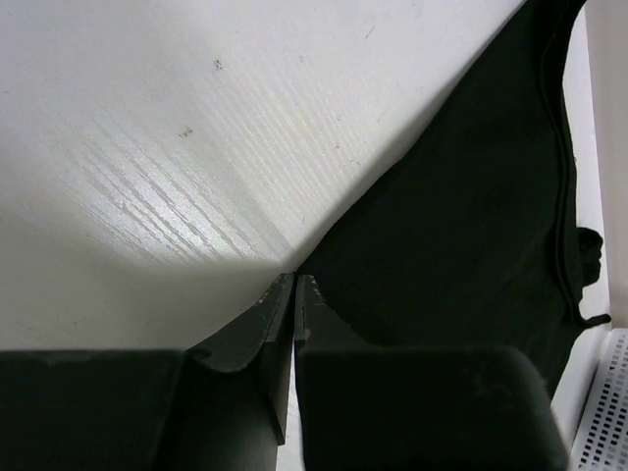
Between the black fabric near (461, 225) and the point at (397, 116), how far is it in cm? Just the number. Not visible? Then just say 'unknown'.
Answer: 8.4
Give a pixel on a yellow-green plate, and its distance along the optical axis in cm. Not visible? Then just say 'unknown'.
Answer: unknown
